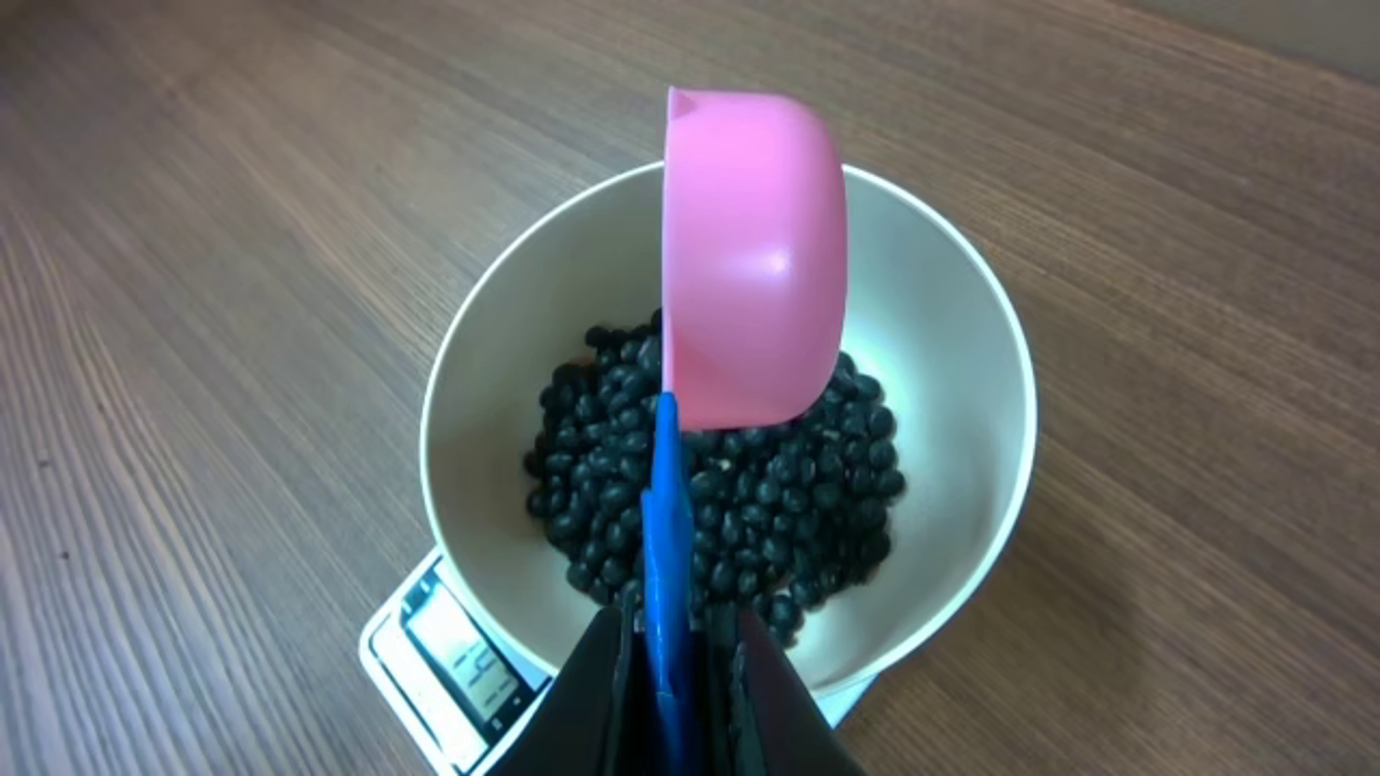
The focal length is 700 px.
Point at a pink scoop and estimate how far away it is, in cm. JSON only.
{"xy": [755, 214], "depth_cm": 13.0}
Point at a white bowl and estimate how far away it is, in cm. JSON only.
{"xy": [932, 326], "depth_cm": 21.7}
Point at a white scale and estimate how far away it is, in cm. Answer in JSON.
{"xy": [462, 688], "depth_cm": 25.1}
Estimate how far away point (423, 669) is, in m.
0.258
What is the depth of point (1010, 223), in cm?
31.2
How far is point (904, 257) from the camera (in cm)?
21.4
